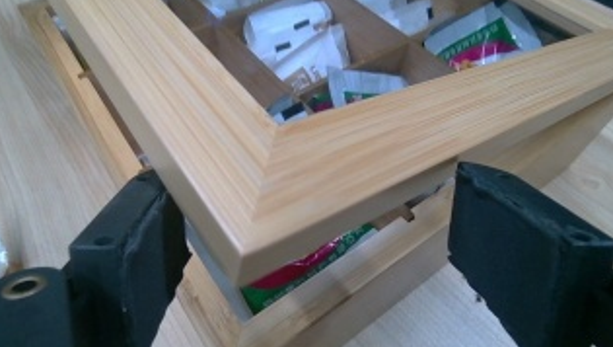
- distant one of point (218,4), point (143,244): Point (218,4)
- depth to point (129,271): 65 millimetres
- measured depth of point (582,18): 215 millimetres
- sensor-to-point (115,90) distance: 99 millimetres
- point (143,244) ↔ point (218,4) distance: 210 millimetres
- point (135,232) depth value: 69 millimetres
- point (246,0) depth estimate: 254 millimetres
